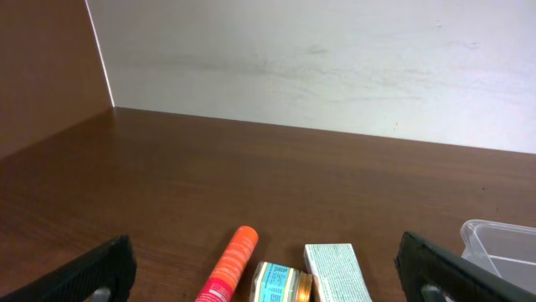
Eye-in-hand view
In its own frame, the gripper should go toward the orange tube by 4.2 cm to the left and 14.3 cm down.
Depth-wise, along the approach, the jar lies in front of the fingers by 9.2 cm.
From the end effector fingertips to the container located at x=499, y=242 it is 30.5 cm.
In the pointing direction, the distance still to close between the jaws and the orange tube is 9.8 cm.
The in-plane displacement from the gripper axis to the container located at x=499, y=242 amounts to 23.7 cm to the right and 13.4 cm down.
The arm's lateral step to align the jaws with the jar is 1.2 cm to the right.
